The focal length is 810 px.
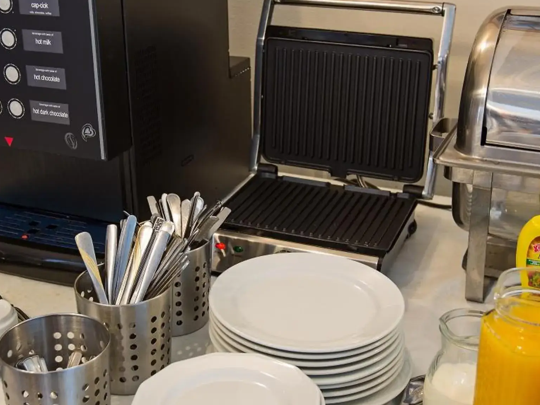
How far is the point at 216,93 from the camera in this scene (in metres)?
1.26

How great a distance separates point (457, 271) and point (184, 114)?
1.45ft

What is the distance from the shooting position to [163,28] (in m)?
1.09

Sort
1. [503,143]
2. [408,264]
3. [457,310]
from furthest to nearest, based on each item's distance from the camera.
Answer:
[408,264] > [503,143] > [457,310]

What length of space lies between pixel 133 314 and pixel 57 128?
30 centimetres

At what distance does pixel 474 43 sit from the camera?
1008mm

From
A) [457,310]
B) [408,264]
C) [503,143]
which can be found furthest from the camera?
[408,264]

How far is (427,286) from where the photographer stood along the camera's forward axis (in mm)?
1097

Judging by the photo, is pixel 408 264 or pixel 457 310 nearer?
pixel 457 310

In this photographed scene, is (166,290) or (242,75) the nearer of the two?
(166,290)

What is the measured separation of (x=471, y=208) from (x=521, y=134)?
0.10m

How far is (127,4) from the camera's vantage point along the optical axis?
3.23 ft

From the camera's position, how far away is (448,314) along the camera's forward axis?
0.80m

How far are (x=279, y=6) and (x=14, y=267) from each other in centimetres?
67

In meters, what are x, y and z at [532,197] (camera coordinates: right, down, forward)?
(0.30, -0.01, 0.96)

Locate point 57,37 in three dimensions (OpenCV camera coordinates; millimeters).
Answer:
(-256, -198, 957)

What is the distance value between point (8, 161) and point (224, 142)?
342 mm

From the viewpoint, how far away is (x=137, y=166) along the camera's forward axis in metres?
1.07

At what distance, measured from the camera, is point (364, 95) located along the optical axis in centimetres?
118

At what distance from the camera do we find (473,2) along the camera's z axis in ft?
4.30

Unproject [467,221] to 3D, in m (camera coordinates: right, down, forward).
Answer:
(0.25, 0.02, 1.03)

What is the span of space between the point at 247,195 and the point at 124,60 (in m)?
0.29

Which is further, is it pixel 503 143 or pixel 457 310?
pixel 503 143
